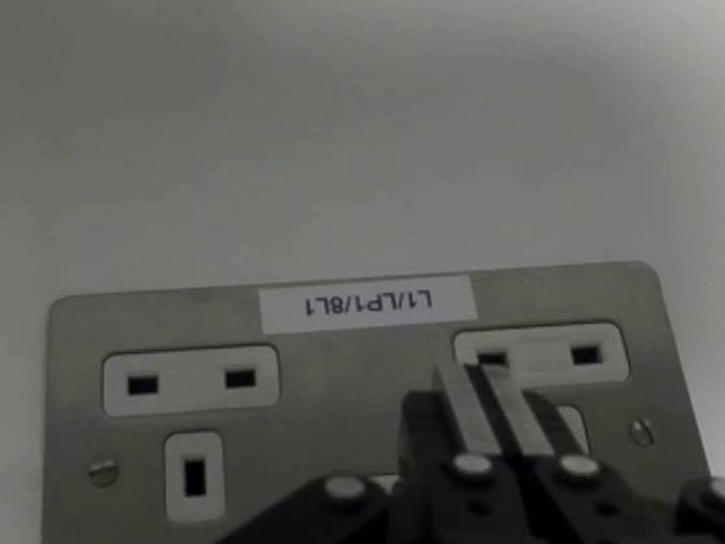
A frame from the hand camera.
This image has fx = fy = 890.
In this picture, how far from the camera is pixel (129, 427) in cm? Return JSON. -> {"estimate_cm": 19.5}
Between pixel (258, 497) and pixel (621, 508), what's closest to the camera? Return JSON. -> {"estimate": "pixel (621, 508)"}
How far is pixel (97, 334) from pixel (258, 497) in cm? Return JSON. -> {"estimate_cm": 5.4}
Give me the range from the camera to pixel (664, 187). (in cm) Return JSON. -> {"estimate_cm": 23.5}
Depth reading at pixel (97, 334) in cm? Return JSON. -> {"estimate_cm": 20.4}
